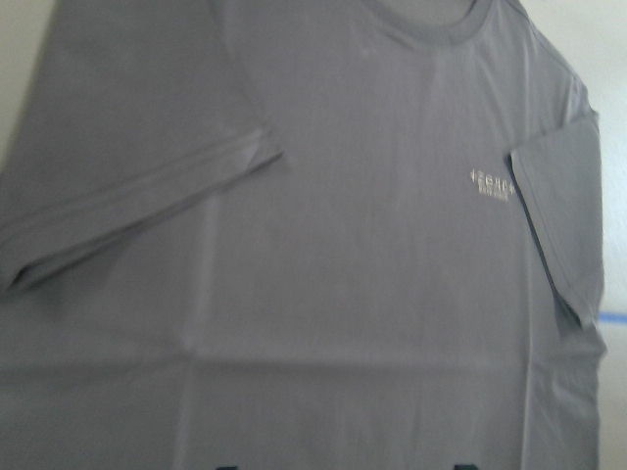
Say the depth of the spot at pixel 304,131. Answer in millimetres. 305 millimeters
What's the straight distance from the spot at pixel 304,131 over to the spot at pixel 528,210? Answer in millimetres. 227 millimeters
ok so the spot at pixel 80,437 and the spot at pixel 528,210, which one is further away from the camera in this shot the spot at pixel 528,210
whether the spot at pixel 274,212 is farther from the viewer than the spot at pixel 505,61
Write 1 for yes and 0 for no. 0
distance camera the spot at pixel 54,385
Answer in millimetres. 218 millimeters
What distance separates the spot at pixel 520,268 from the camera? Answer in millimetres. 394 millimeters
